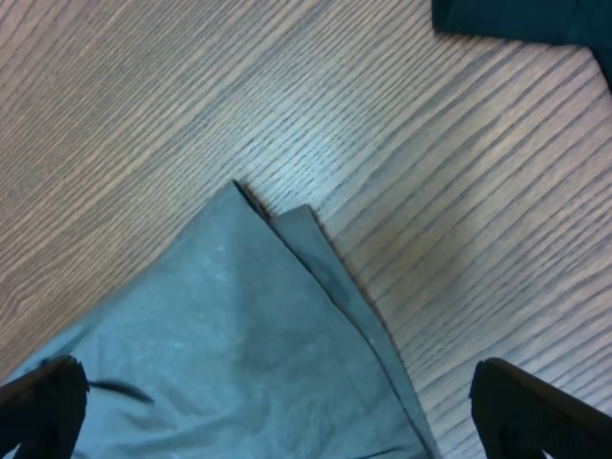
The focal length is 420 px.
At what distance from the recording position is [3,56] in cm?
26.2

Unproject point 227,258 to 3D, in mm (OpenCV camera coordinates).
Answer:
(-48, 17, 250)

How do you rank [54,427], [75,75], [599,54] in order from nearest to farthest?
[54,427]
[599,54]
[75,75]

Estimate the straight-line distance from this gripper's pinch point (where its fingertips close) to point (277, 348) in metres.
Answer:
0.163

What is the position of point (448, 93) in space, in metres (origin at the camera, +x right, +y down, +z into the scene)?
(0.079, -0.076, 0.236)

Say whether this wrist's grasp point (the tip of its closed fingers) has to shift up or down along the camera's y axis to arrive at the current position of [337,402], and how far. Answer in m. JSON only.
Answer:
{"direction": "down", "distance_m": 0.070}

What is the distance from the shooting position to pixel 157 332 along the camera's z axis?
0.851ft

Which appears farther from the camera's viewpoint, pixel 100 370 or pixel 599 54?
pixel 100 370

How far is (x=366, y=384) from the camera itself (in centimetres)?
24.9

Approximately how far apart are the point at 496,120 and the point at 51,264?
0.955ft

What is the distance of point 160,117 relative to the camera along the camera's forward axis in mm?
253

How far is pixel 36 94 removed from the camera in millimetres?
261

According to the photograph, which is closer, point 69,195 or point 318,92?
point 318,92

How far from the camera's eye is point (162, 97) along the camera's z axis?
253 mm

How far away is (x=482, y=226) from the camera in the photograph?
0.782ft

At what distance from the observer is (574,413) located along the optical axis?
0.068 metres

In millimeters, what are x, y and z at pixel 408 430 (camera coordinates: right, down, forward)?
(60, 119, 248)

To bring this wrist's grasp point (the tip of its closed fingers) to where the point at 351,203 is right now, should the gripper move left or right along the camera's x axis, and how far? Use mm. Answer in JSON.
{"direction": "right", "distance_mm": 33}

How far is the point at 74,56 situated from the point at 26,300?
167 millimetres

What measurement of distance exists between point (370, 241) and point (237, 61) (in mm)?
134

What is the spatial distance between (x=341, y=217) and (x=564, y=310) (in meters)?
0.133

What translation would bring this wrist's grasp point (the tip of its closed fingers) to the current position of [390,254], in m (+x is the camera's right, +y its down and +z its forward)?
(0.055, -0.020, 0.149)

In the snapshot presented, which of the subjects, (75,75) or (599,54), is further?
(75,75)

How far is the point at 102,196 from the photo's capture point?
0.855 feet

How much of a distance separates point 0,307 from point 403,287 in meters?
0.272

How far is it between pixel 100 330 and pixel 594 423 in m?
0.270

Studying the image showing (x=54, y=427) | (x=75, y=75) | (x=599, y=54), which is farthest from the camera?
(x=75, y=75)
